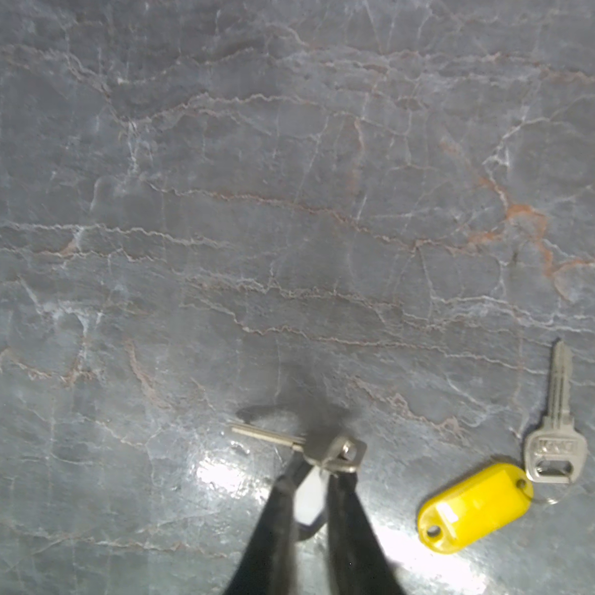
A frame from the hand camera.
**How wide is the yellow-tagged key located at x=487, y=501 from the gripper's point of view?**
About 22 mm

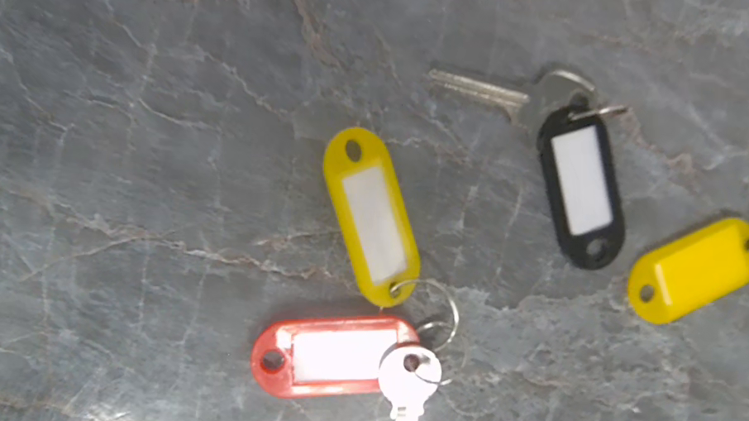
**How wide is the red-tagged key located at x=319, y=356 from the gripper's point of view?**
About 21 mm

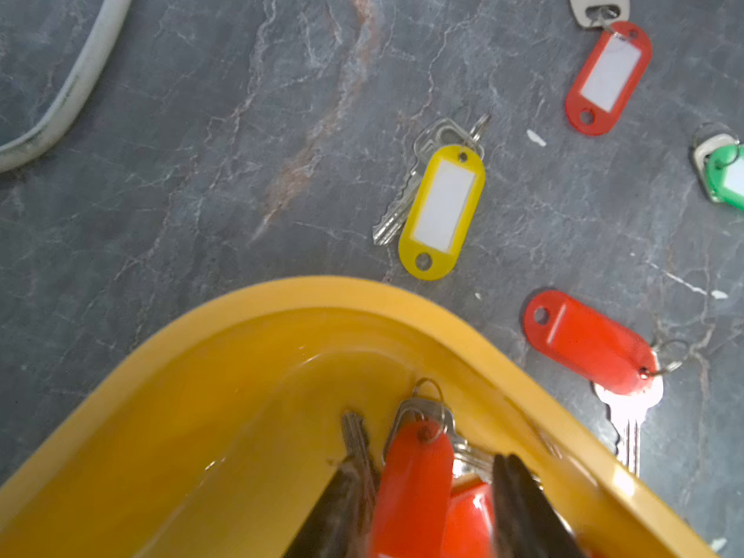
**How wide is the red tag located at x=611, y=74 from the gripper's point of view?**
About 22 mm

